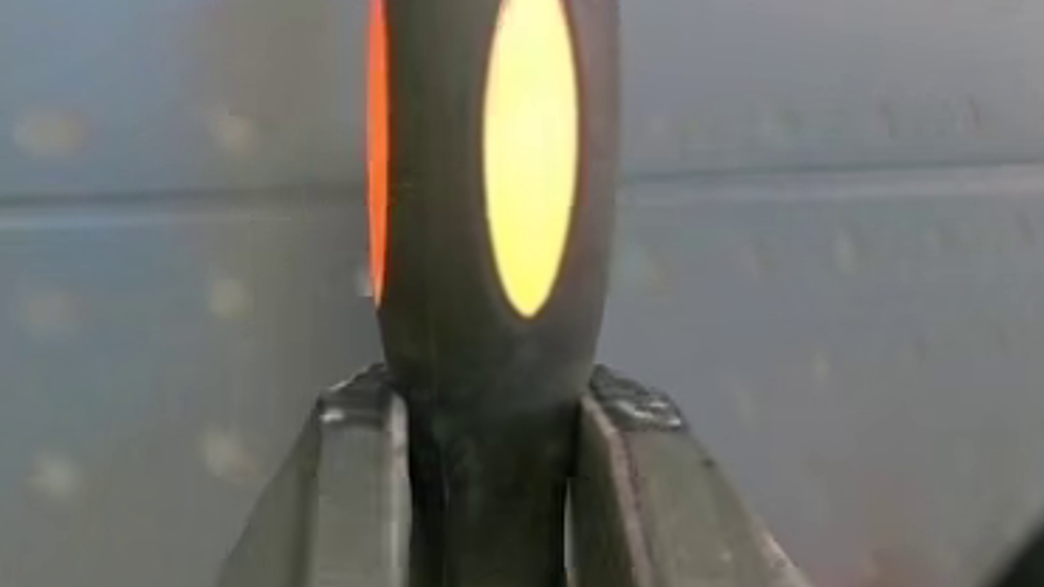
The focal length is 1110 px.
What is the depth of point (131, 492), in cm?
16.2
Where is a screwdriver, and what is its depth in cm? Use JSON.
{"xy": [495, 122], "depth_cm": 10.4}
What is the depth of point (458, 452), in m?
0.11
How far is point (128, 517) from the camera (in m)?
0.16
